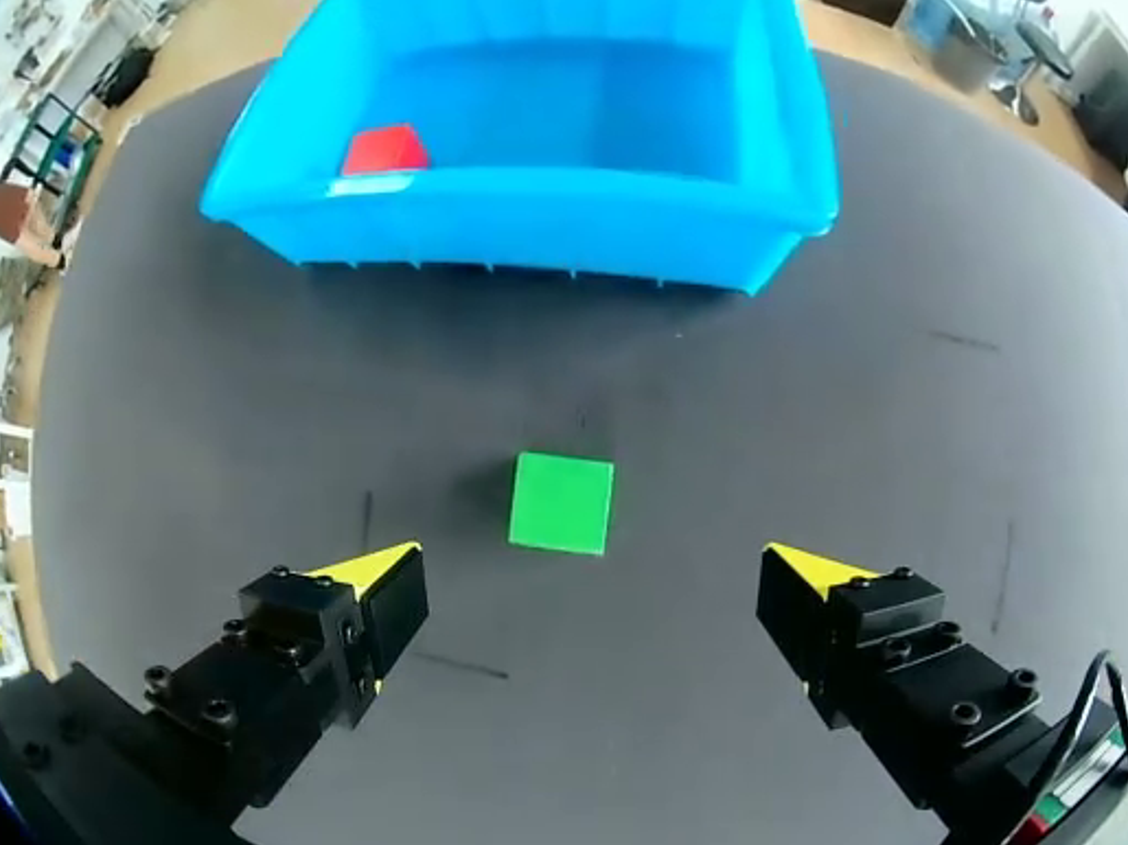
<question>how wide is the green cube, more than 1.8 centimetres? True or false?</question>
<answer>True.</answer>
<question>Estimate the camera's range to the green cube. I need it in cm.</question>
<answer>14.0</answer>
